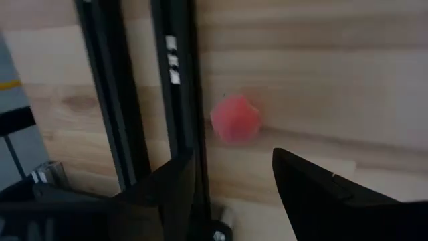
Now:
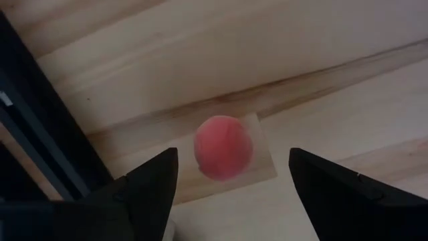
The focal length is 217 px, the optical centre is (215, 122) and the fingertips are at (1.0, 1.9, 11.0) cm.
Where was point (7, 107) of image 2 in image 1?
[172, 83]
